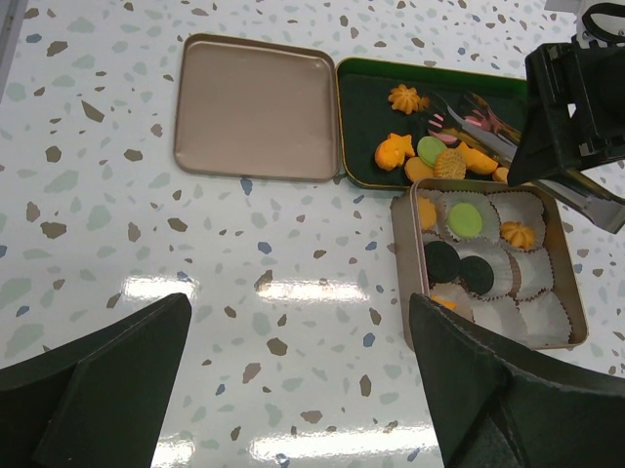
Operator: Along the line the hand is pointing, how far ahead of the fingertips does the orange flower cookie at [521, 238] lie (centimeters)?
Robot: 21.7 cm.
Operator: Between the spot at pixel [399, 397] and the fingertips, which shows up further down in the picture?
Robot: The spot at pixel [399, 397].
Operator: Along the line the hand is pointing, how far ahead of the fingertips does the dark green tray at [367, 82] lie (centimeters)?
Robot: 40.8 cm.
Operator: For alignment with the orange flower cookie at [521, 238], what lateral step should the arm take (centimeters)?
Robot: 25.2 cm to the right.
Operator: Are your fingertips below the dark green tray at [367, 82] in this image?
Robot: Yes.
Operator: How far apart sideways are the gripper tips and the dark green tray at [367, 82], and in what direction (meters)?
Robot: 0.076 m to the right.
